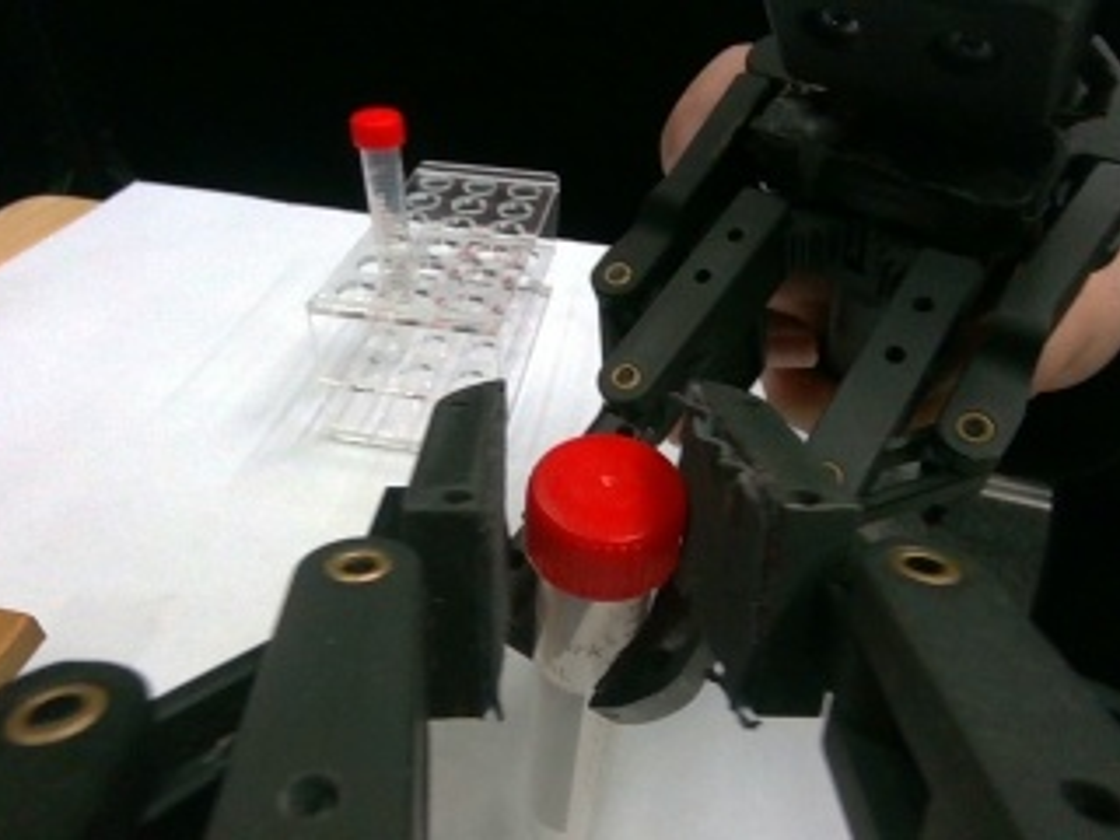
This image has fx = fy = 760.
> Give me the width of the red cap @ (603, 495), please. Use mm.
Roughly 21 mm.
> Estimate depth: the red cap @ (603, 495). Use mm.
Somewhere near 104 mm.
